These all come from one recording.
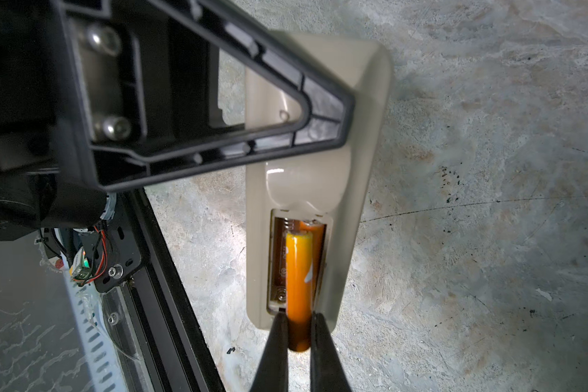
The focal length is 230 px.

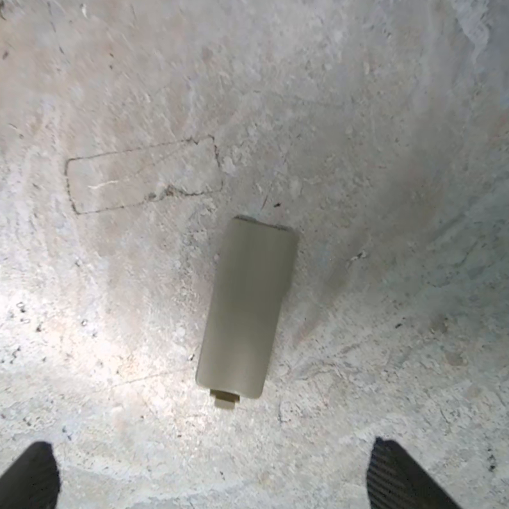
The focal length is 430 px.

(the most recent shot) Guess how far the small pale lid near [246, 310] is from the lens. I'd estimate 150 millimetres.
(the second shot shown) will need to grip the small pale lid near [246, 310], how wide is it About 24 millimetres.
